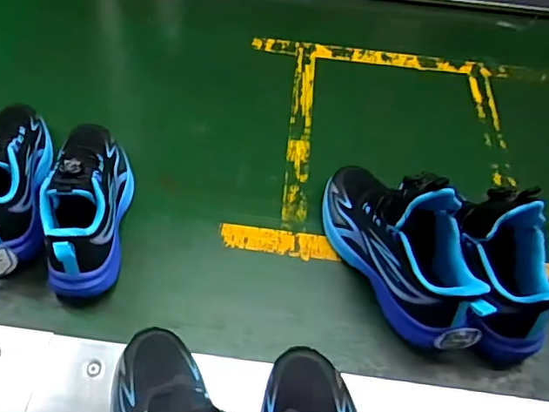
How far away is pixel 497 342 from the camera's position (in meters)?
0.575

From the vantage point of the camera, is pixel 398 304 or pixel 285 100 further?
pixel 285 100

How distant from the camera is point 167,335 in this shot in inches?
19.27

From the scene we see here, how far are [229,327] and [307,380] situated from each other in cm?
14.4

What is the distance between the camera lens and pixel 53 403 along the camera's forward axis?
494 millimetres

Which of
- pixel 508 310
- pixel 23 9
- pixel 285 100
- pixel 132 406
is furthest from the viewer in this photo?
pixel 23 9

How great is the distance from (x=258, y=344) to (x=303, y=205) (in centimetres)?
21.0

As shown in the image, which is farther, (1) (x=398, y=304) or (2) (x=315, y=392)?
(1) (x=398, y=304)

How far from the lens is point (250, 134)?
0.794 m

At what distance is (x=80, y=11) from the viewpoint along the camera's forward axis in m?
1.055

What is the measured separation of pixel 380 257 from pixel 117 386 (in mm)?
310

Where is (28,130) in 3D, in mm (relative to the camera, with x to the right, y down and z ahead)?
(-322, -99, 657)

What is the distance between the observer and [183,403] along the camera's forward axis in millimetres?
430

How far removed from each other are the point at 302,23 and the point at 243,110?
32.6 cm

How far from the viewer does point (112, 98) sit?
110.8 cm

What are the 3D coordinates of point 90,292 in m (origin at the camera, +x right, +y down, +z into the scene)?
(-0.207, 0.097, 0.568)

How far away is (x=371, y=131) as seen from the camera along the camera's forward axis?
81.8cm

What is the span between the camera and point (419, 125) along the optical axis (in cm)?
83.0

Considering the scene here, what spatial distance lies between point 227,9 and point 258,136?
1.298 ft

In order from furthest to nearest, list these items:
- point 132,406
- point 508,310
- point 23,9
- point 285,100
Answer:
point 23,9 > point 285,100 > point 508,310 > point 132,406

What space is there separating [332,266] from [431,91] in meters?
0.390

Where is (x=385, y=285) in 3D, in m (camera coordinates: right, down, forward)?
(0.123, 0.088, 0.588)

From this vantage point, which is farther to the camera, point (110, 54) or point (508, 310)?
point (110, 54)
